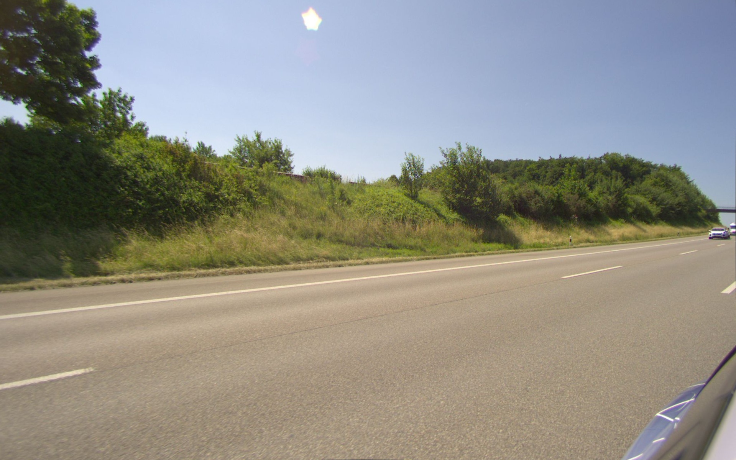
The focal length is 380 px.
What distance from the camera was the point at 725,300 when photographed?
7.82m

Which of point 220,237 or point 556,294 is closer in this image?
point 556,294

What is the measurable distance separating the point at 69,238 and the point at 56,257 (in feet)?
4.85

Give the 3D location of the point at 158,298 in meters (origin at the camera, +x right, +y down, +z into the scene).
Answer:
(-4.37, 1.48, 8.12)

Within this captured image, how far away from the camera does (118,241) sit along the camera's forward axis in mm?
14034

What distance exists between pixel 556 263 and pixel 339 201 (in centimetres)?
1338

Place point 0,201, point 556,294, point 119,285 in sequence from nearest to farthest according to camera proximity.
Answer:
1. point 556,294
2. point 119,285
3. point 0,201

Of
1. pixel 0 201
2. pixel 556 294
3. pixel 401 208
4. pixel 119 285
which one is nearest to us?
pixel 556 294

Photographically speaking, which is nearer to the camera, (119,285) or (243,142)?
(119,285)

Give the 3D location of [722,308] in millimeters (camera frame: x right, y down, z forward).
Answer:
(6677, 1477, 7072)

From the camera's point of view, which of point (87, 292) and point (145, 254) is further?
point (145, 254)

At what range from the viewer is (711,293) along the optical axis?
8.69 meters

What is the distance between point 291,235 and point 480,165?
19058 millimetres

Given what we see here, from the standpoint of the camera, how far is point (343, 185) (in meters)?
25.7

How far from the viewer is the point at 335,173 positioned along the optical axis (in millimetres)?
28398

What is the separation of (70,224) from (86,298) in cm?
795

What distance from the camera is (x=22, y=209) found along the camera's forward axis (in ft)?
44.1

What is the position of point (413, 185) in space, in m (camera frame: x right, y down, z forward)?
(3.98, -3.05, 30.37)

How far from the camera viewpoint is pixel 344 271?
13102 millimetres

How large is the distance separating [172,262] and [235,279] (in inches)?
149

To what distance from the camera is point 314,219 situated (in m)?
20.9

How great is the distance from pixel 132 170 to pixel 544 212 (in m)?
38.4

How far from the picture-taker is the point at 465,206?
31.6 meters
